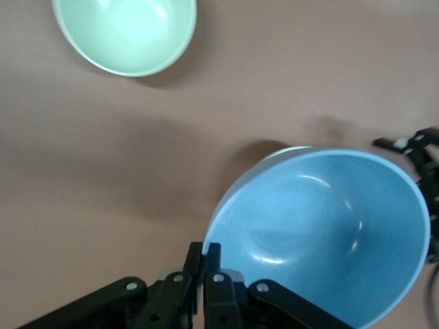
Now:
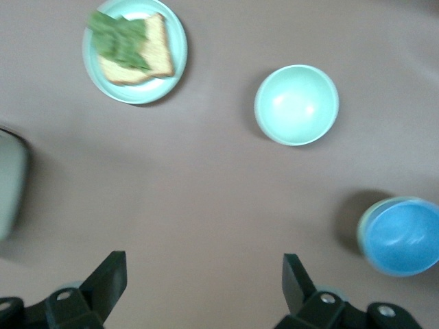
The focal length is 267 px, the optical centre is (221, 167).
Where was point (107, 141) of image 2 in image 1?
out of view
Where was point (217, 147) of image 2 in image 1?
[20, 89]
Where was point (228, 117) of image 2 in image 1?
[29, 36]
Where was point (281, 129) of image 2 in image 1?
[117, 54]
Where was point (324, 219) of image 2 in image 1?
[202, 188]
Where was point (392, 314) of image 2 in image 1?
on the gripper
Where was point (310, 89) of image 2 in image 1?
out of view
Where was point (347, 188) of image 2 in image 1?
[230, 142]
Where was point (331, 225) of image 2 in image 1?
[213, 195]
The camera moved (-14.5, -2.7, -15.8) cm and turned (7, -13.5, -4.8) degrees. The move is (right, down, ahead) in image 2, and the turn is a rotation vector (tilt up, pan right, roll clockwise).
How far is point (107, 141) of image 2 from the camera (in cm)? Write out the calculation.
Same point in image 1: out of view, so can't triangulate
Depth ≈ 55.5 cm
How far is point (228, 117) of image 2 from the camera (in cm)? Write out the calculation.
Same point in image 1: (29, 36)
Lens distortion: small
Without the rotation = (29, 36) rotated by (-7, 13.5, 4.8) degrees = (126, 76)
Disparity in x = 126 - 228 = -102 px
Pixels from centre = 126 - 221 = -95 px
Depth = (focal length * move right - pixels from centre * move ahead) / disparity = (267 * (-14.5) - (-95) * (-15.8)) / (-102) = (-3871.5 - 1501) / (-102) = -5372.5 / (-102) = 52.7 cm
